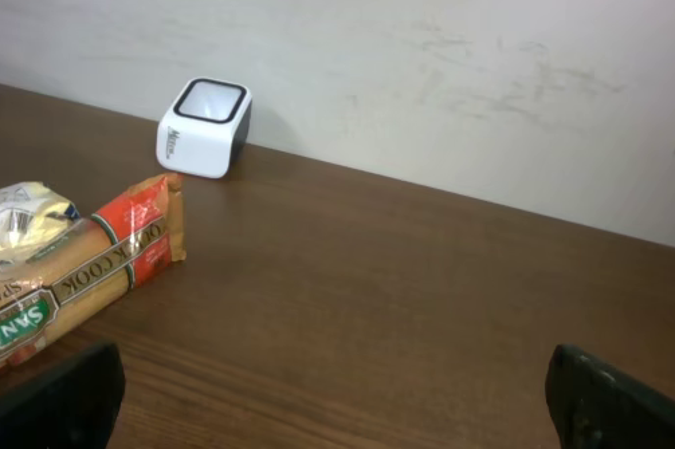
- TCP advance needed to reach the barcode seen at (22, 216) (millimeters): 214
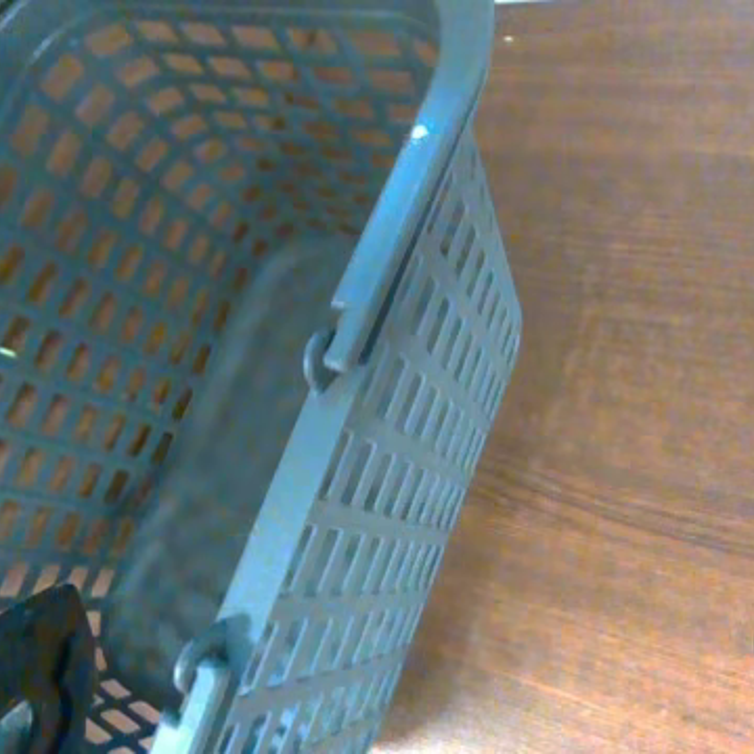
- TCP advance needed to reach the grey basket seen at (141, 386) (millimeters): 363
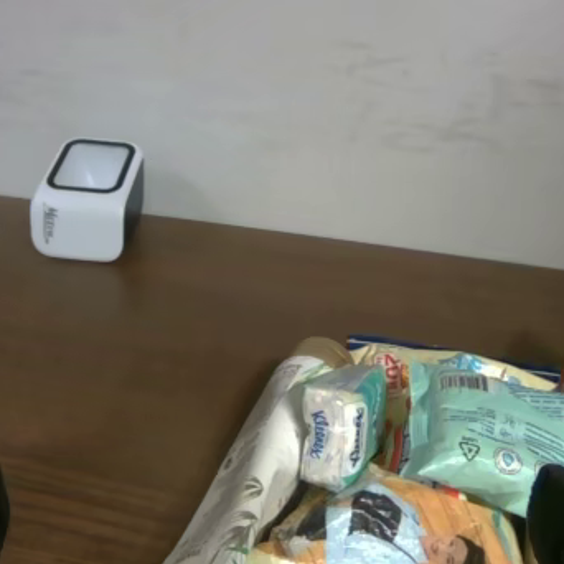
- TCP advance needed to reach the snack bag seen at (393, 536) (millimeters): 99
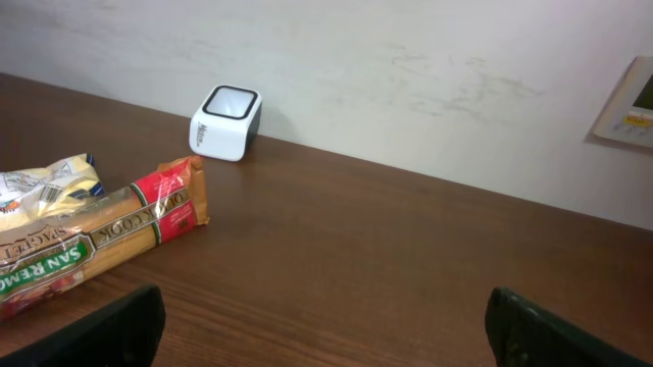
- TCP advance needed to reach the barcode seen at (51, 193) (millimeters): 200
